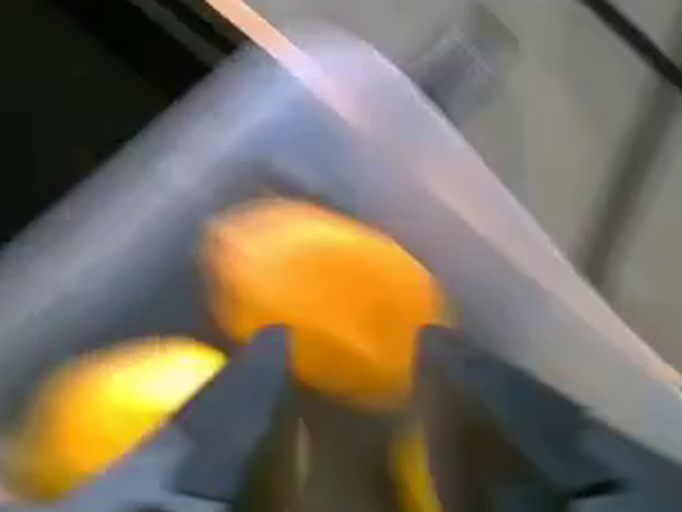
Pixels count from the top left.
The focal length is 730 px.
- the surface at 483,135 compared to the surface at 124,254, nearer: The surface at 124,254
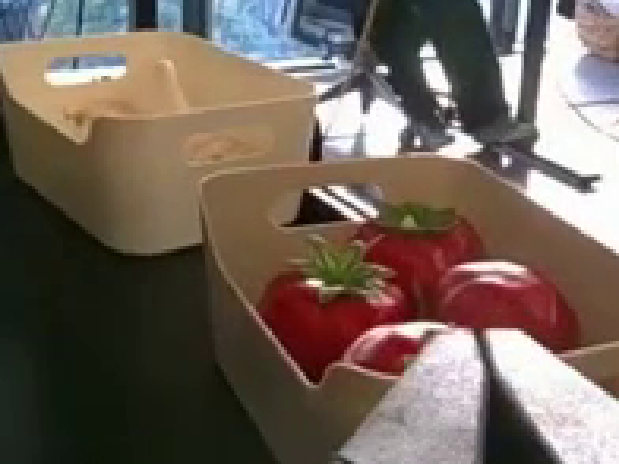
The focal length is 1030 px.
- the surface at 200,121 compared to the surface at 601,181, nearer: The surface at 200,121
